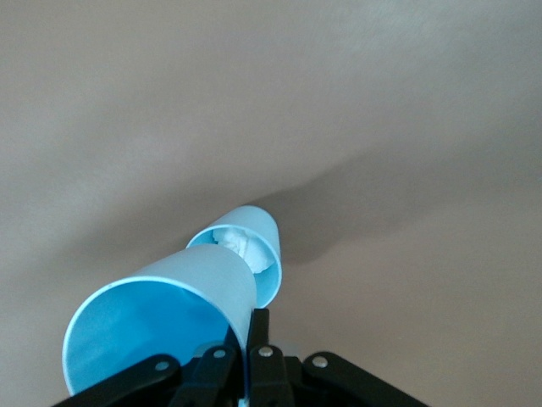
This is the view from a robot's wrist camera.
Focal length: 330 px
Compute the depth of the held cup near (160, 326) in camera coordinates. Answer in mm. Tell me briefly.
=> Around 183 mm.
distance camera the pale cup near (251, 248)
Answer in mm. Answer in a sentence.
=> I'd estimate 266 mm.
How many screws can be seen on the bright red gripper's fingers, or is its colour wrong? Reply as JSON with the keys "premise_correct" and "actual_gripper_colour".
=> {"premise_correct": false, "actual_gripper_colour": "black"}
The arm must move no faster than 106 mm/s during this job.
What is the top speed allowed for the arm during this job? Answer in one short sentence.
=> The arm may move at up to 106 mm/s.
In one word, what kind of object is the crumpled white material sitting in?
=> Cup
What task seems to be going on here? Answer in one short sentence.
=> A gripper seems to be handling a light blue cup close to another one.
